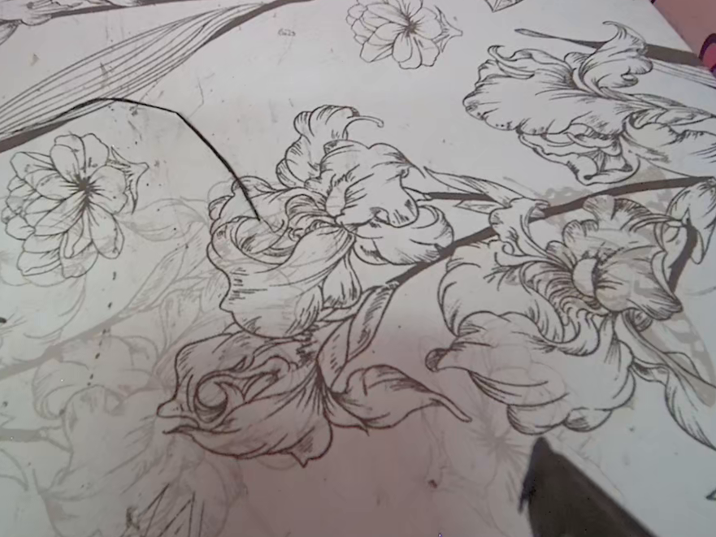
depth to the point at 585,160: 9.7 inches
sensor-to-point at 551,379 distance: 7.7 inches
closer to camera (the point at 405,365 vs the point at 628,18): the point at 405,365
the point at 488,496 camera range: 6.9 inches
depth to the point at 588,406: 7.6 inches
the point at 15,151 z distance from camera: 7.8 inches
